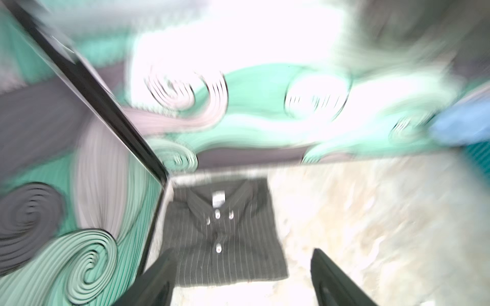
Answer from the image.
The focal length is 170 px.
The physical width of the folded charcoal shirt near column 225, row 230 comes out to twenty-six centimetres.
